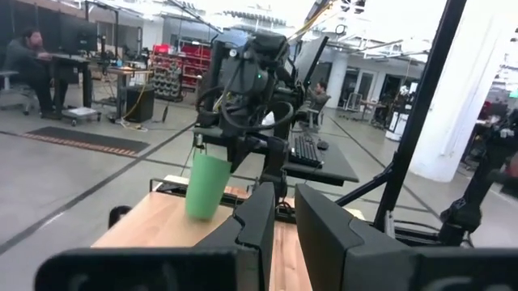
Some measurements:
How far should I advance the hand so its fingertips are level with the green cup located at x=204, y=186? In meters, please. 0.363 m.
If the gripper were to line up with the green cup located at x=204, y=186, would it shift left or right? I'd say left.
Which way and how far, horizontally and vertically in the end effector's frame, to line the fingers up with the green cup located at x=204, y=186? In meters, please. The gripper should go 0.124 m left and 0.192 m down.
